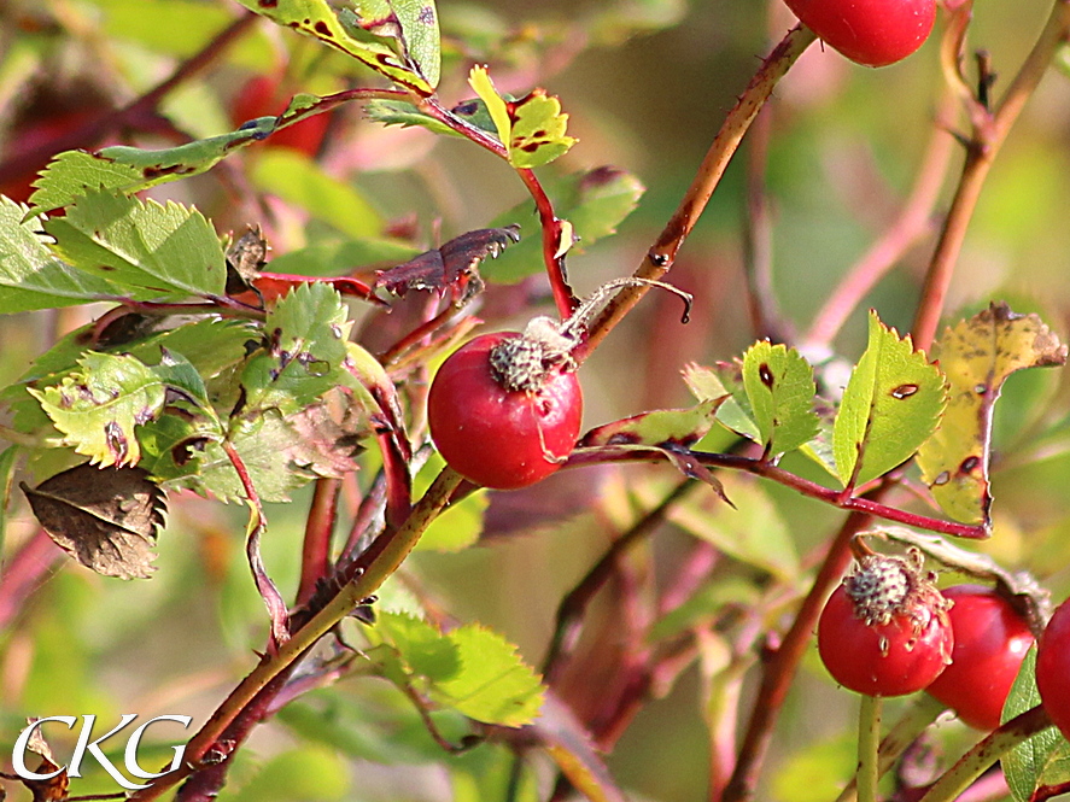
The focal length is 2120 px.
Please tell me how long the thin twig near (794, 484) is. Answer in cm.
3.2 cm
For this image, determine the depth of the leaf with brown spot near (976, 402). Answer in cm.
17.5 cm
In the real world, how long is the green serrated leaf near (135, 168) (cm)?
1.8 cm
